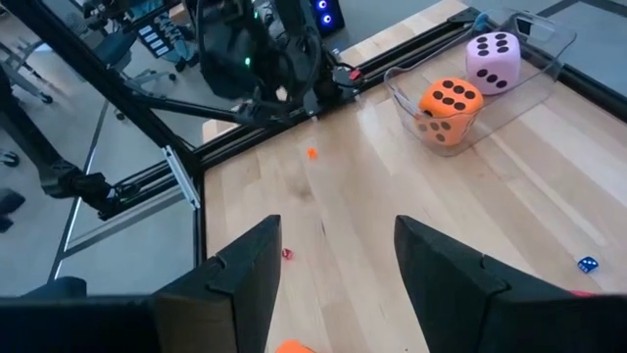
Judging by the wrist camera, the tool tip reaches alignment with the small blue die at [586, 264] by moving down.
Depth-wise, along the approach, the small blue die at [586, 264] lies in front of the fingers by 22 centimetres.
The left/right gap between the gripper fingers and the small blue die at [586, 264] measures 32 centimetres right.
